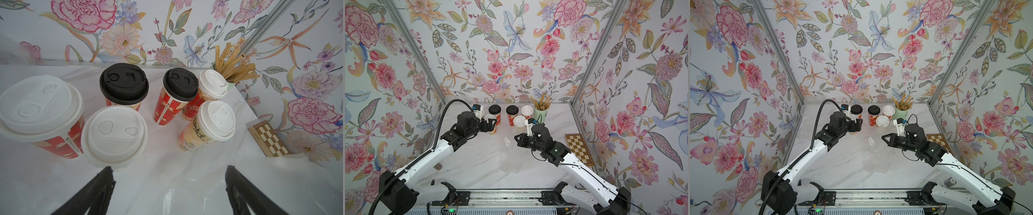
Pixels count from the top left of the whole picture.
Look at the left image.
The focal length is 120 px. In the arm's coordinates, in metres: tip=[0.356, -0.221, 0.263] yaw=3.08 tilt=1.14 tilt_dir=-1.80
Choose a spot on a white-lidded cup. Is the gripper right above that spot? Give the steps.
White-lidded cup: at (195, 135)
Where the gripper would land: (132, 191)
Offset right in the image ~ 0.113 m
Offset up in the image ~ 0.099 m
Image right, in the arm's axes = (cos(yaw), sin(yaw)) = (cos(3.08), sin(3.08)) = (-0.998, 0.062)
Image up, in the arm's axes = (-sin(yaw), cos(yaw)) = (-0.062, -0.998)
Move = offset right * image right + offset up * image up = 0.113 * (-0.998, 0.062) + 0.099 * (-0.062, -0.998) = (-0.119, -0.092) m
New position = tip + move = (0.356, -0.221) + (-0.119, -0.092) = (0.237, -0.313) m
Length of the move = sqrt((-0.119)**2 + (-0.092)**2) = 0.150 m
Lined up (within 0.02 m)? 0.150 >= 0.02, so no
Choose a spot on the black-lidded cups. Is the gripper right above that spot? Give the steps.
Black-lidded cups: at (164, 109)
Where the gripper would land: (132, 191)
Offset right in the image ~ 0.041 m
Offset up in the image ~ 0.163 m
Image right, in the arm's axes = (cos(yaw), sin(yaw)) = (cos(3.08), sin(3.08)) = (-0.998, 0.062)
Image up, in the arm's axes = (-sin(yaw), cos(yaw)) = (-0.062, -0.998)
Move = offset right * image right + offset up * image up = 0.041 * (-0.998, 0.062) + 0.163 * (-0.062, -0.998) = (-0.051, -0.160) m
New position = tip + move = (0.356, -0.221) + (-0.051, -0.160) = (0.305, -0.381) m
Length of the move = sqrt((-0.051)**2 + (-0.160)**2) = 0.168 m
Lined up (within 0.02 m)? 0.168 >= 0.02, so no
